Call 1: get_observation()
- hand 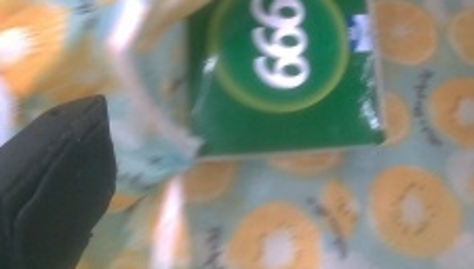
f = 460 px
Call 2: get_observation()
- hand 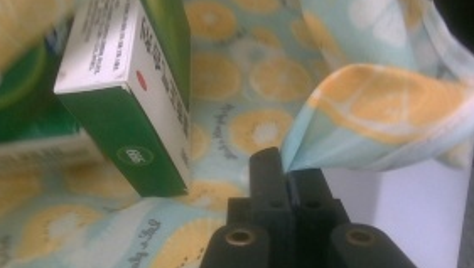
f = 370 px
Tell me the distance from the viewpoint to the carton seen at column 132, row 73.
0.143 meters

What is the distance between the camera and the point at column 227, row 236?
0.072 meters

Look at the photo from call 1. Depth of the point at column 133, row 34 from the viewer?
0.144 meters

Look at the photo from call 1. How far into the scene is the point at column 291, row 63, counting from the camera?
0.171 meters

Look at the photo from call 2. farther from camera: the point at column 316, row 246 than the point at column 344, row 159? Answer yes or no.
no

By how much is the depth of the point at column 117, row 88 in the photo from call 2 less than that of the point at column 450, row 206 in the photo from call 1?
0.100 meters

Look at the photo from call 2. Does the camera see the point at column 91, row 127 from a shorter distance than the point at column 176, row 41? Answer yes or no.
yes

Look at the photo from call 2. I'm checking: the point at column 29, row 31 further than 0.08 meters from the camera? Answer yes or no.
yes

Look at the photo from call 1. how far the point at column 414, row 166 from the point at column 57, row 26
0.189 meters

